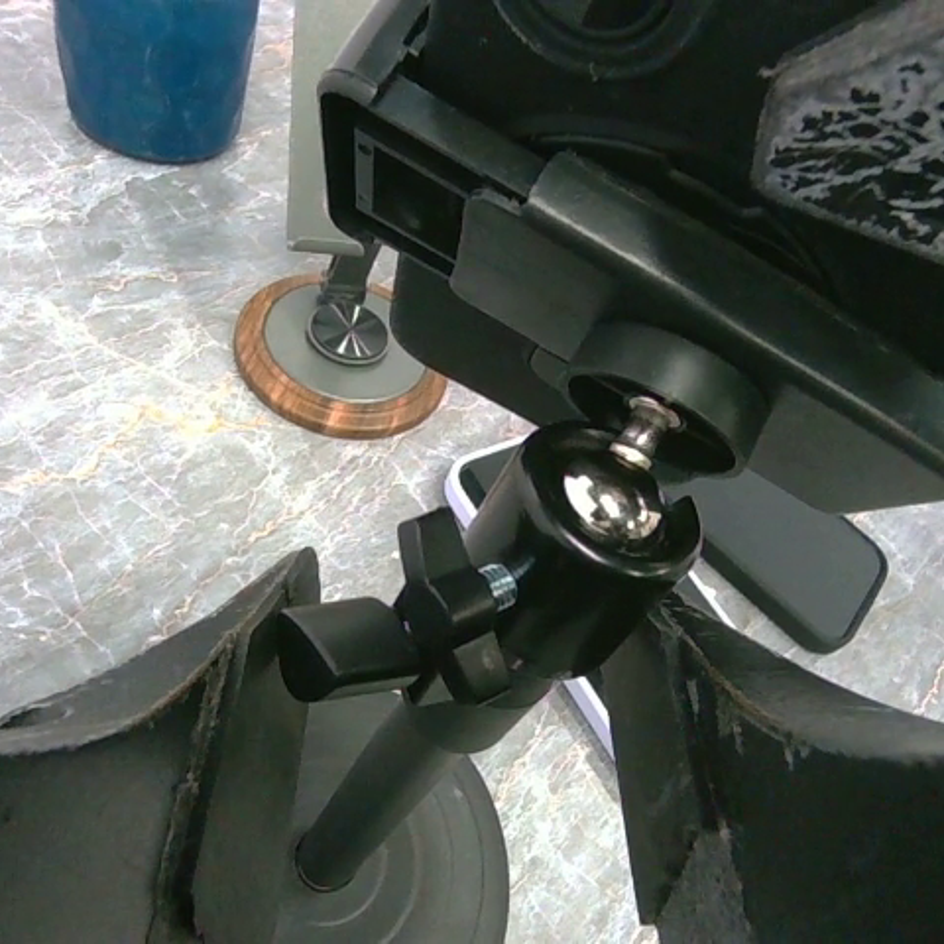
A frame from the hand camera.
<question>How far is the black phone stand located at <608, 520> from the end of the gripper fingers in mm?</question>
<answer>Around 59mm</answer>
